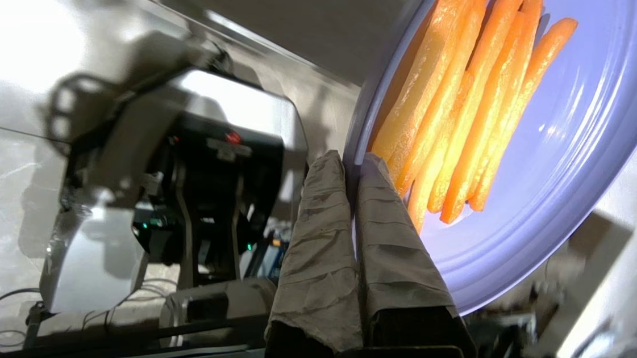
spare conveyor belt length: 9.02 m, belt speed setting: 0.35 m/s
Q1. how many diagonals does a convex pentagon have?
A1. A convex pentagon has five diagonals.

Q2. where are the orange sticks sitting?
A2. They're in the purple dish.

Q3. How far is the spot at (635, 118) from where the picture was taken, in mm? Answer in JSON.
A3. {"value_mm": 194}

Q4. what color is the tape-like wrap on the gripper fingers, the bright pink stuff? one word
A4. Gray

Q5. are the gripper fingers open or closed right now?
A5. The gripper looks closed, or nearly so, with its two fingers close together at the rim.

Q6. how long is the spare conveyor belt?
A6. The spare conveyor belt is 9.02 m long.

